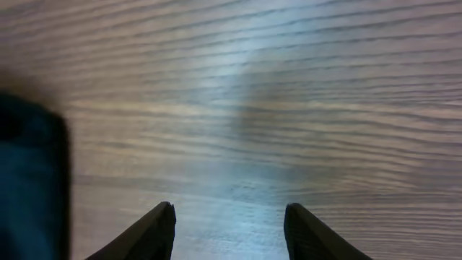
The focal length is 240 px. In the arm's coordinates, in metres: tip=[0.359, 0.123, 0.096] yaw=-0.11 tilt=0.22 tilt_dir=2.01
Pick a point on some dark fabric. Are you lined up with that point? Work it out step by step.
Dark fabric: at (34, 186)
Where the gripper would land: (243, 141)
Offset right in the picture ≈ -0.194 m
Offset up in the picture ≈ -0.049 m
Picture right, in the arm's axes = (cos(yaw), sin(yaw)) = (cos(-0.11), sin(-0.11)) = (0.994, -0.110)
Picture up, in the arm's axes = (-sin(yaw), cos(yaw)) = (0.110, 0.994)
Move = offset right × picture right + offset up × picture up = -0.194 × (0.994, -0.110) + (-0.049) × (0.110, 0.994) = (-0.198, -0.027) m
Goal = tip + move = (0.359, 0.123) + (-0.198, -0.027) = (0.161, 0.096) m
Length of the move = √((-0.198)² + (-0.027)²) = 0.200 m
Lined up (within 0.02 m)? 0.200 ≥ 0.02, so no
